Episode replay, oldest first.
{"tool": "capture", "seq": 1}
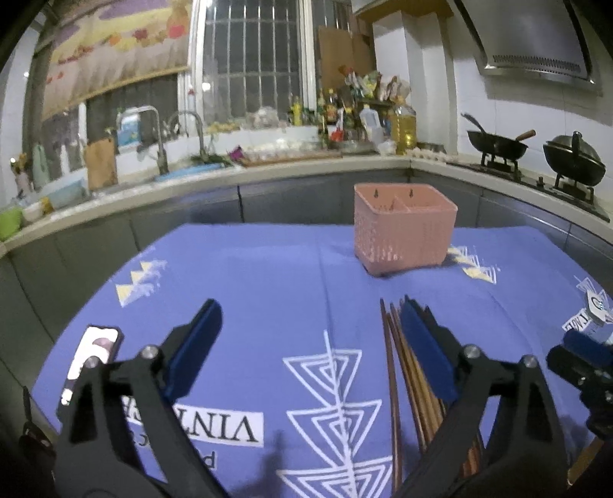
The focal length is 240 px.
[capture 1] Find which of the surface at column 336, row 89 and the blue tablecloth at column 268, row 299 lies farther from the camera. the surface at column 336, row 89
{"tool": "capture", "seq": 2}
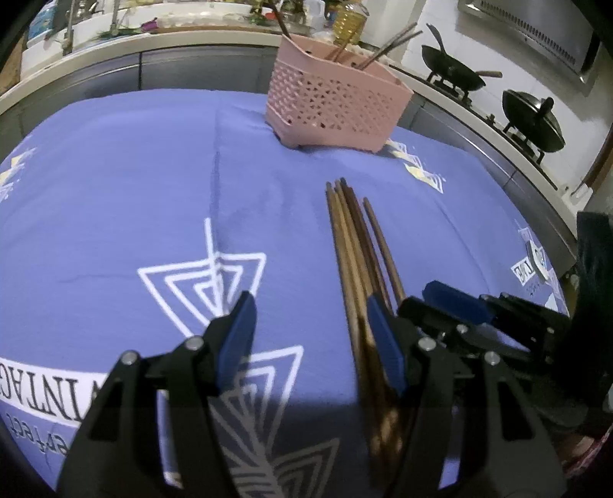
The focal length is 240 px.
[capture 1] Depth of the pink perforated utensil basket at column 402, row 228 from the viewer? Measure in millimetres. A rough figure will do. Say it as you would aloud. three hundred twenty-four millimetres
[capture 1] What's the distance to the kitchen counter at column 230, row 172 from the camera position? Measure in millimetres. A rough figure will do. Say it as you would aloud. six hundred ninety-four millimetres
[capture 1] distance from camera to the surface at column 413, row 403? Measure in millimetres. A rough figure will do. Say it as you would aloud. one hundred sixty-six millimetres
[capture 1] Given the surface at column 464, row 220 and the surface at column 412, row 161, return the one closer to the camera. the surface at column 464, row 220
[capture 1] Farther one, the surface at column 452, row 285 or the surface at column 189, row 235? the surface at column 189, row 235
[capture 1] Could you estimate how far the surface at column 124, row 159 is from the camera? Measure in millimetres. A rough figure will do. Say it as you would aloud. eight hundred seventy-seven millimetres
